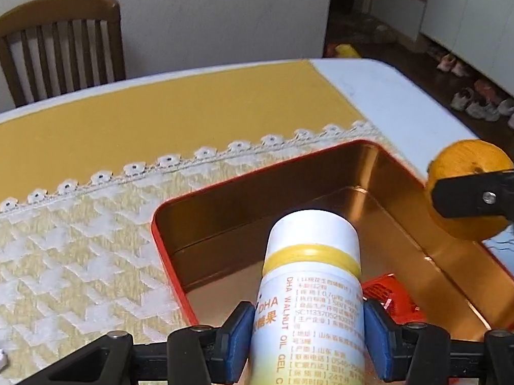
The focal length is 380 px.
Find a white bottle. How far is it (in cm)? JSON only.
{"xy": [308, 366], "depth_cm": 10.7}
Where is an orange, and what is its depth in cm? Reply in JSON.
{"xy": [466, 157], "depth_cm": 17.4}
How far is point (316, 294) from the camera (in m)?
0.13
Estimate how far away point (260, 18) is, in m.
1.12
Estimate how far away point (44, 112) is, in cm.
39.3
